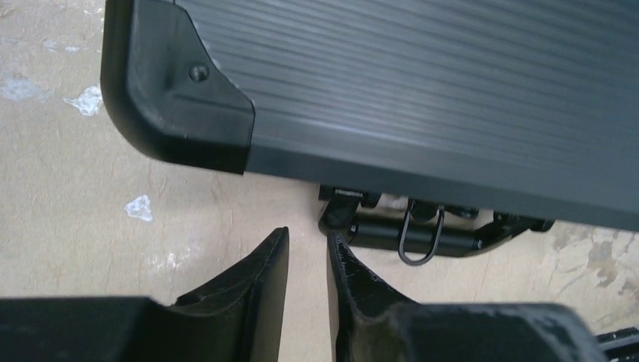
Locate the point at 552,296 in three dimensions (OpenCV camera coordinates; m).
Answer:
(0.204, 0.101, 0.286)

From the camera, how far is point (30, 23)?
17.5 centimetres

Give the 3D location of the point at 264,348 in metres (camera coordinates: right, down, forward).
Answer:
(-0.015, 0.042, 0.081)

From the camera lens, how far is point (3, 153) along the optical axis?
18.6 cm

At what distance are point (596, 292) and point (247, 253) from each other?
0.315 meters

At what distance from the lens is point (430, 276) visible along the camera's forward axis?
0.258 meters

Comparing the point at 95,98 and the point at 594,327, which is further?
the point at 594,327

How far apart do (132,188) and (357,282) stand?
176 millimetres

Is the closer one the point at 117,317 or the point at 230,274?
the point at 117,317

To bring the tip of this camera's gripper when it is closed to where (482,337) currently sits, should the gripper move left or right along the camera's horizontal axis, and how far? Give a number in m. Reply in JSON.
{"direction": "right", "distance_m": 0.023}

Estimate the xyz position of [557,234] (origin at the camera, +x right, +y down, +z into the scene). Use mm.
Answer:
(197, 44, 272)

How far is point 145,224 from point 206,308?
171 mm

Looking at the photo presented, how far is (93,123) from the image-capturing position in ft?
0.627

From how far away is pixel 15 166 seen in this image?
0.188 metres

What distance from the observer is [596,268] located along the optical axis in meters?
0.288

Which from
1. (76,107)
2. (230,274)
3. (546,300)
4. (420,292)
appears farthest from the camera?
(546,300)

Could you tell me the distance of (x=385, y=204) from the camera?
0.765 ft

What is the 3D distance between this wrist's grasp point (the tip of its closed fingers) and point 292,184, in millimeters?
78

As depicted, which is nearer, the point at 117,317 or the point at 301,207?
the point at 117,317

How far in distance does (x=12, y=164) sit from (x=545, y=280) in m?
0.398

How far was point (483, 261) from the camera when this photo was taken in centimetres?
26.4

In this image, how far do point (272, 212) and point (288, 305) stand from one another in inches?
2.88

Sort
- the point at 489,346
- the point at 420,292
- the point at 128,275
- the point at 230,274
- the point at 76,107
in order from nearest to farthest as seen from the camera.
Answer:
the point at 489,346, the point at 230,274, the point at 76,107, the point at 128,275, the point at 420,292

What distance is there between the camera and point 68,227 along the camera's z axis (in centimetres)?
20.1

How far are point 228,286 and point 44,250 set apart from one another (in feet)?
0.632

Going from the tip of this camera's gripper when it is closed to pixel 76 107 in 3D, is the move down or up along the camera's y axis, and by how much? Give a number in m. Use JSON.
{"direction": "up", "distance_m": 0.068}

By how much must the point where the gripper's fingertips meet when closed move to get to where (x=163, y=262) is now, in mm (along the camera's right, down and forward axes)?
(-100, 29, 68)
